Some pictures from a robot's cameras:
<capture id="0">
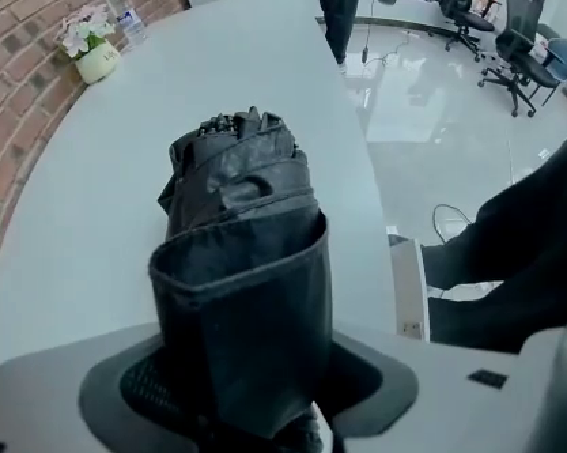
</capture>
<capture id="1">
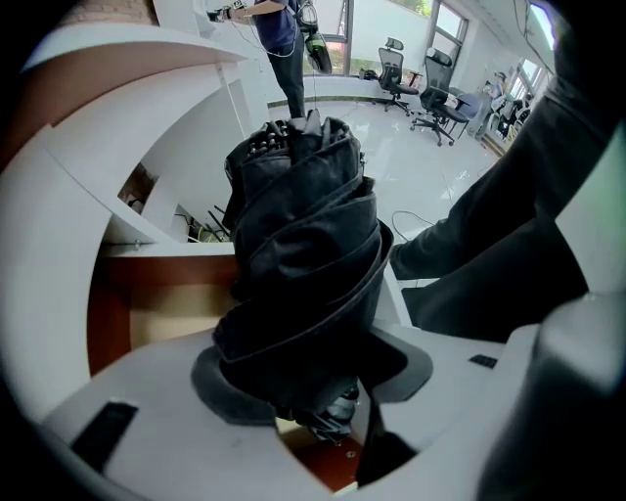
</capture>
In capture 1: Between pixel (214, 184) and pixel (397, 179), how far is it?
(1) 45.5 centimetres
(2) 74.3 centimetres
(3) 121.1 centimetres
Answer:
(3) 121.1 centimetres
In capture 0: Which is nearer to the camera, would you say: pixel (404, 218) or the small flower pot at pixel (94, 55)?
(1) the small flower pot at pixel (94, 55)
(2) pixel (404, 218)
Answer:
(1) the small flower pot at pixel (94, 55)
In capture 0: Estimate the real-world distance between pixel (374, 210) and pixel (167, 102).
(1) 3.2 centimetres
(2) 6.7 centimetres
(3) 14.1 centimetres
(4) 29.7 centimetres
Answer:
(4) 29.7 centimetres
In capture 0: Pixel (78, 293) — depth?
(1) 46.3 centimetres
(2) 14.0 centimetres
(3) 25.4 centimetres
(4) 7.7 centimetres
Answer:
(2) 14.0 centimetres
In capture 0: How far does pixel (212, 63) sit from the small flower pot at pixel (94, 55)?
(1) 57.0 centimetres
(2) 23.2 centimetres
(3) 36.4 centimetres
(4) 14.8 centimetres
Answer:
(3) 36.4 centimetres
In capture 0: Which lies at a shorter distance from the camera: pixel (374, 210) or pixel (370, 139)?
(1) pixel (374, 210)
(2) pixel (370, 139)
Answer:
(1) pixel (374, 210)
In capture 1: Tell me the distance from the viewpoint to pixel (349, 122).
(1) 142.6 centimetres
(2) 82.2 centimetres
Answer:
(1) 142.6 centimetres
